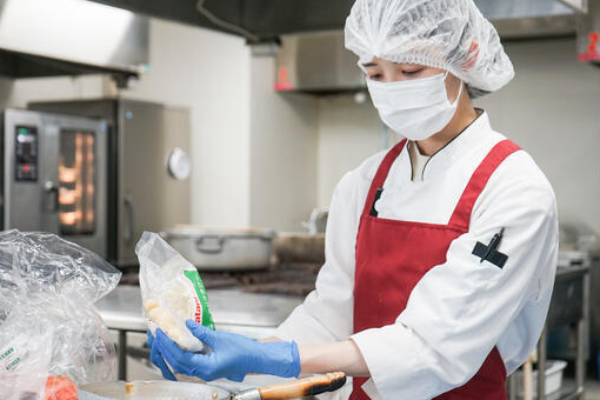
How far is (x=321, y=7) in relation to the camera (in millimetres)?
2892

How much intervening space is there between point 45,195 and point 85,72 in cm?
75

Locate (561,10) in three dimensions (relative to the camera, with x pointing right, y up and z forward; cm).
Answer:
(79, 57, 260)

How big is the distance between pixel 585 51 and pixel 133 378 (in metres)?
3.47

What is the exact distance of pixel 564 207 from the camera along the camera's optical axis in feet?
19.1

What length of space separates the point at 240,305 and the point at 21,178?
218cm

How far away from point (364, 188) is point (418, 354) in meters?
0.44

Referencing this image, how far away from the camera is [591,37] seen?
4.96 m

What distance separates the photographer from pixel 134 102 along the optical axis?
540 centimetres

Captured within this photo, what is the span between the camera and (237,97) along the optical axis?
621 centimetres

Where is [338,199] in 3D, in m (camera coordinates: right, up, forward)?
(0.08, 0.00, 1.79)

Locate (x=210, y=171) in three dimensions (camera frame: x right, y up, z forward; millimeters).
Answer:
(-651, 208, 6301)

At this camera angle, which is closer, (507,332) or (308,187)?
(507,332)

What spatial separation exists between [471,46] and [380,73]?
0.18 metres

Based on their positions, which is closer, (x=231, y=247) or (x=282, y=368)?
(x=282, y=368)

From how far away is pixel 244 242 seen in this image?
11.6 feet

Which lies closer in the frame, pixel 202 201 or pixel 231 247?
pixel 231 247

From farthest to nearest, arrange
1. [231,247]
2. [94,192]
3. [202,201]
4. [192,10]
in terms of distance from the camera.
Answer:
[202,201] → [94,192] → [231,247] → [192,10]

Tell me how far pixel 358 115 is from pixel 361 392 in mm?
5108

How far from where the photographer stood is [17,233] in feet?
4.71

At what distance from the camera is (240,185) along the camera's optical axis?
6.25m

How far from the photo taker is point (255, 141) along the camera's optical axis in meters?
6.25

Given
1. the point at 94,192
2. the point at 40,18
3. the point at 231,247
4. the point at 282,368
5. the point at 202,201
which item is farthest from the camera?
the point at 202,201
